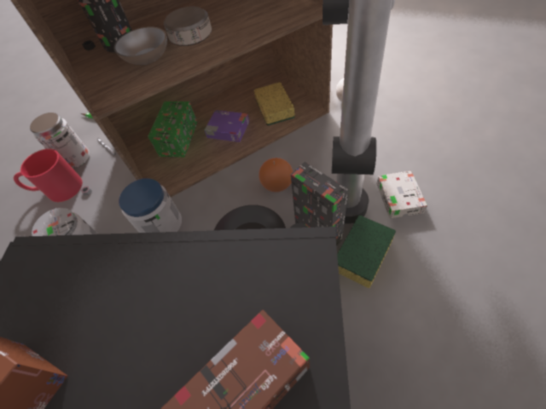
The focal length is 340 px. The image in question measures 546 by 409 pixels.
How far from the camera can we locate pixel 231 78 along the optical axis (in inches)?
37.05

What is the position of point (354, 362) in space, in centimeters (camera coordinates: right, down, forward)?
(12.9, 25.1, 53.7)

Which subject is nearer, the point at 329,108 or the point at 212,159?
the point at 212,159

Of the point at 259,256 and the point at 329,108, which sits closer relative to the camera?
the point at 259,256

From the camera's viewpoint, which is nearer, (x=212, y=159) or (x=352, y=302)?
(x=352, y=302)

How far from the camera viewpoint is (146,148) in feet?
2.808

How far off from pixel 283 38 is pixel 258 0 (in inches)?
6.40

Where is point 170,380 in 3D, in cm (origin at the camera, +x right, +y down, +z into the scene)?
(-7.6, 13.0, 25.1)

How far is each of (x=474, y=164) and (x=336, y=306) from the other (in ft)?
2.035

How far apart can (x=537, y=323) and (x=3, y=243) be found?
103.8cm

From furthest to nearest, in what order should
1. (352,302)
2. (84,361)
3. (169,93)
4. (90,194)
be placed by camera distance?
(169,93) → (90,194) → (352,302) → (84,361)

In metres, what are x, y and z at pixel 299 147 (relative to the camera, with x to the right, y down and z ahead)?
(0.064, -0.136, 0.810)

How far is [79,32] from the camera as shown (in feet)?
2.215

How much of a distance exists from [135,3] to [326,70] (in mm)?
425

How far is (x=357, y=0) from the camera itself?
381mm

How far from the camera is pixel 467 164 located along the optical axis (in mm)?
730

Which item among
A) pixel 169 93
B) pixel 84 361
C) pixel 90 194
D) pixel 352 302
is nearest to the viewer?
pixel 84 361

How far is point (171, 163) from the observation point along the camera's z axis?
32.21 inches

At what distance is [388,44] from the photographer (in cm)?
100.7

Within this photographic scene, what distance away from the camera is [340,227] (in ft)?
1.981

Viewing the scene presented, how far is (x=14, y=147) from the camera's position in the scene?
921mm

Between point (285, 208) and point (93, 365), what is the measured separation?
496mm

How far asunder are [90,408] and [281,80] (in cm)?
88.0
